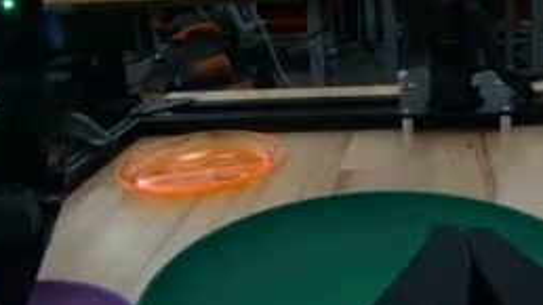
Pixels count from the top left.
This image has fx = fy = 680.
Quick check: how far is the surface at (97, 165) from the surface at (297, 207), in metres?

around 0.352 metres

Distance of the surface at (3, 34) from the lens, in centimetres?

around 40.1 centimetres

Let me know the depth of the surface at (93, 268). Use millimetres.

around 523 millimetres

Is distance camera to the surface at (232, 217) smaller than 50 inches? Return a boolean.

true

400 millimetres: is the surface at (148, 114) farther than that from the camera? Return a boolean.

true

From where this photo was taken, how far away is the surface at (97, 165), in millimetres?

around 724 millimetres

